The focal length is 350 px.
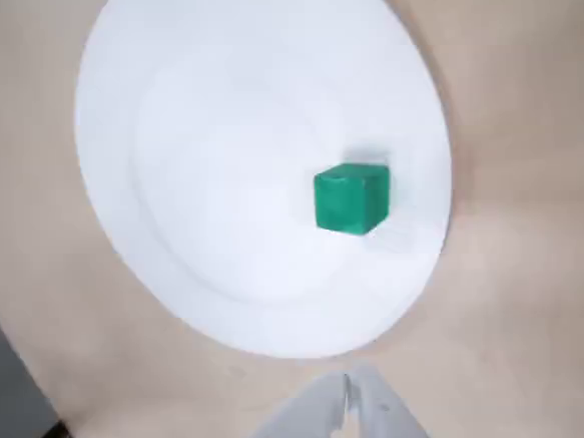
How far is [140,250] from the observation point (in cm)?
19.8

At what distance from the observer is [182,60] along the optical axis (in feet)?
0.50

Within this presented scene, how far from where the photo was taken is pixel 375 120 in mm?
135

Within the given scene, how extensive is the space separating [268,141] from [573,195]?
4.33 inches

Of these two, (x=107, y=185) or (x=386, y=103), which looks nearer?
(x=386, y=103)

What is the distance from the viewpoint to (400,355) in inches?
6.40

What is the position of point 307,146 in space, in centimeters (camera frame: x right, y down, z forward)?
(0.6, -3.0, 14.8)

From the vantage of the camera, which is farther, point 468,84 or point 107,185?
point 107,185

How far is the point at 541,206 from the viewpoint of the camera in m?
0.13

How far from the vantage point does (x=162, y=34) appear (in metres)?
0.15

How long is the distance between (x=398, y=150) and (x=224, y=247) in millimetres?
91

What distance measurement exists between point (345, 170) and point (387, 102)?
1.07 inches

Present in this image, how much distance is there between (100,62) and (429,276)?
17.6cm

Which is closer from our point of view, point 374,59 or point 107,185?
point 374,59

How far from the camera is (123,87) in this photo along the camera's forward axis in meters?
0.16

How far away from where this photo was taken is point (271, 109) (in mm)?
147

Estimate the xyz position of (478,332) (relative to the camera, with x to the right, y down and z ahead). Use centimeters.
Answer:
(7.7, 4.7, 14.9)

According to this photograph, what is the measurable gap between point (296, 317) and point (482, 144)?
108 mm

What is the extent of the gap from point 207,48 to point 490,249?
0.14 metres

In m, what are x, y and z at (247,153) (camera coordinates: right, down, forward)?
(-0.020, -0.029, 0.155)

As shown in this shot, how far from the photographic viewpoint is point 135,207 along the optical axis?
18.9 centimetres
